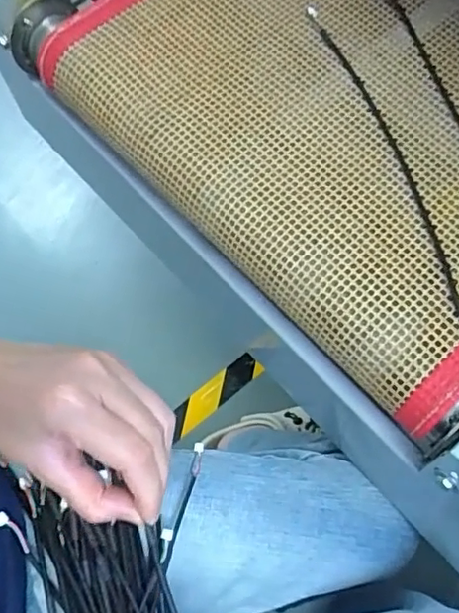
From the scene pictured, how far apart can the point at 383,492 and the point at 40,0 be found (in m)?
0.472

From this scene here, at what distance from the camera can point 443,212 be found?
1.262 ft

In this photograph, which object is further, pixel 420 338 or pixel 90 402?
pixel 420 338

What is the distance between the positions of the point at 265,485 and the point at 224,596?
83 mm

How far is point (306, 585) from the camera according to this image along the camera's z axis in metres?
0.441

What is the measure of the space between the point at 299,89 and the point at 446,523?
1.108 feet

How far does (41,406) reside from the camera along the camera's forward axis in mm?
252

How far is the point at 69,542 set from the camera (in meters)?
0.363

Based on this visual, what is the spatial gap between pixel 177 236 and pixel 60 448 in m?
0.240

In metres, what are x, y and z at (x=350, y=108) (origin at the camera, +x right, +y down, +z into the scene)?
(0.086, -0.138, 0.423)

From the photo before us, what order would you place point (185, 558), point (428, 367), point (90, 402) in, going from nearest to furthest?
point (90, 402)
point (428, 367)
point (185, 558)

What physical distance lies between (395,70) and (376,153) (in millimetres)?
71

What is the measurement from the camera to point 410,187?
0.394 m

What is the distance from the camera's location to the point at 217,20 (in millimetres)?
467

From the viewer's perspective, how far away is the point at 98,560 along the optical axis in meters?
0.356

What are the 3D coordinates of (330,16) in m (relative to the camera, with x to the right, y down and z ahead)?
(0.078, -0.218, 0.460)

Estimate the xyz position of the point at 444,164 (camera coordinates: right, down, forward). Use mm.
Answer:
(145, -94, 397)

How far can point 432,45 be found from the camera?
1.463 feet

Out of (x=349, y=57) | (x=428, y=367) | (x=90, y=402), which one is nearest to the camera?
(x=90, y=402)

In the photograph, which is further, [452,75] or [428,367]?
[452,75]

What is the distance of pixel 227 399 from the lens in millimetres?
953

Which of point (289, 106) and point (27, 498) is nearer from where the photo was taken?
point (27, 498)

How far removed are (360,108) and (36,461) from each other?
1.032ft
